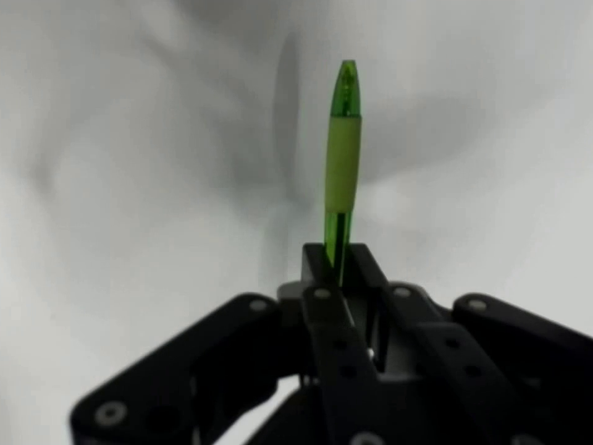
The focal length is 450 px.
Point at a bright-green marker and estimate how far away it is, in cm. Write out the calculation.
Pixel: (343, 161)
Endpoints: (324, 171), (358, 173)
Apparent size = √((358 − 324)² + (173 − 171)²) = 34 px
Physical size ≈ 1.1 cm
Distance = focal length × physical size / apparent size = 450 × 1.1 / 34 = 14.6 cm
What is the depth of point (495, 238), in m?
0.236
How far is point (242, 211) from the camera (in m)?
0.231
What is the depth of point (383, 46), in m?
0.194
